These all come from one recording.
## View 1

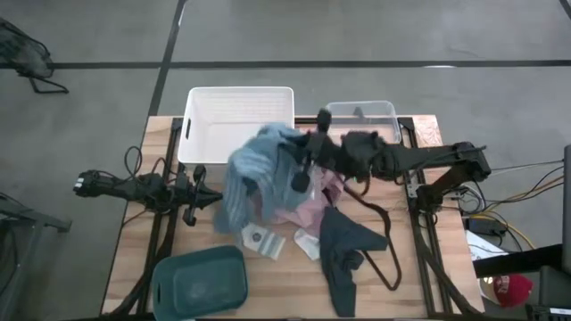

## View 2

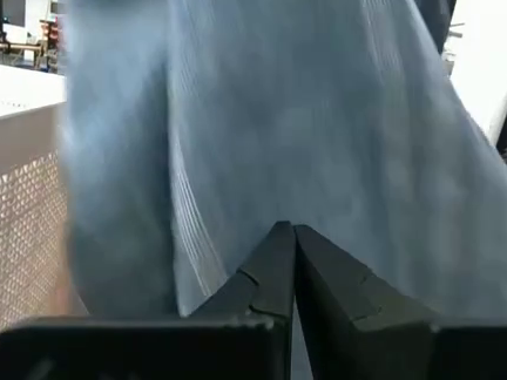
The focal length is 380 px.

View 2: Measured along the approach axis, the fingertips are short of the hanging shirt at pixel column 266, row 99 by 14 mm.
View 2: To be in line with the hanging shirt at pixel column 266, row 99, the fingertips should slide 8 mm left.
